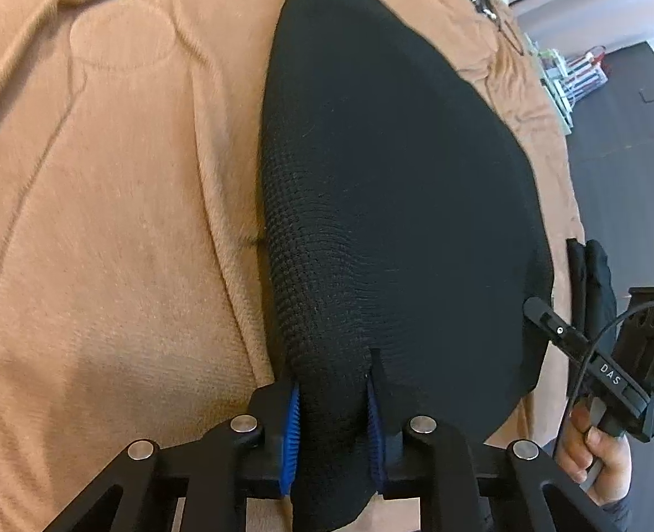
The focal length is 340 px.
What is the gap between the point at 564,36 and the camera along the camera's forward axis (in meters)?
1.091

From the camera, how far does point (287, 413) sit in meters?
0.084

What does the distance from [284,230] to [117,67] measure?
0.348ft

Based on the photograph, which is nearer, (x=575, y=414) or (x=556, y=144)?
(x=575, y=414)

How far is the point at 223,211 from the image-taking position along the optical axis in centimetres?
13.2

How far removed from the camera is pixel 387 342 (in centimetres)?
15.3

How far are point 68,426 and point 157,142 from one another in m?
0.111

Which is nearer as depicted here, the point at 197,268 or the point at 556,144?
the point at 197,268

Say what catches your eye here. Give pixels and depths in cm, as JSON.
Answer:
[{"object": "tan blanket", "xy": [50, 218], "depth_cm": 9.0}]

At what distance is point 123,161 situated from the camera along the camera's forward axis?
11.0 centimetres

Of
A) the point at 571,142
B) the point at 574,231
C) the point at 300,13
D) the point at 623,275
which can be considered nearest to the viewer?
the point at 300,13

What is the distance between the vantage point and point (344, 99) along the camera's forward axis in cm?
16.2

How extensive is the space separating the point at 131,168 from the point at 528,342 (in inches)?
11.47

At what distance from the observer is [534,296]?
257 mm

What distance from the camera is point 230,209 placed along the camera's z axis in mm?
135

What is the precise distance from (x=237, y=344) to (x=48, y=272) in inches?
3.00

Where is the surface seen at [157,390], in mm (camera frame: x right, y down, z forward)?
(-60, 44, 106)

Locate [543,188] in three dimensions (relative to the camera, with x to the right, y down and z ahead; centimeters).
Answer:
(34.0, -12.2, 45.8)
